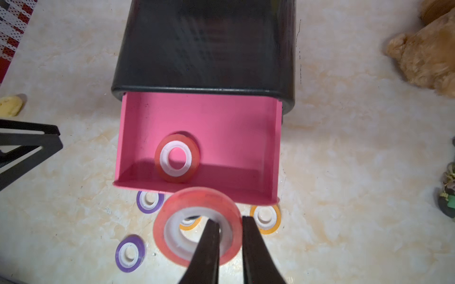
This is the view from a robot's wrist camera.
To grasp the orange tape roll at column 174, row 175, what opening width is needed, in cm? 5.6 centimeters
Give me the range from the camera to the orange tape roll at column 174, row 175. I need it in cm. 19.3 centimeters
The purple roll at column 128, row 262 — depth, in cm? 30.3 centimeters
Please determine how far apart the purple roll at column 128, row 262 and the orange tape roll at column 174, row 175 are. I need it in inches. 9.6 inches
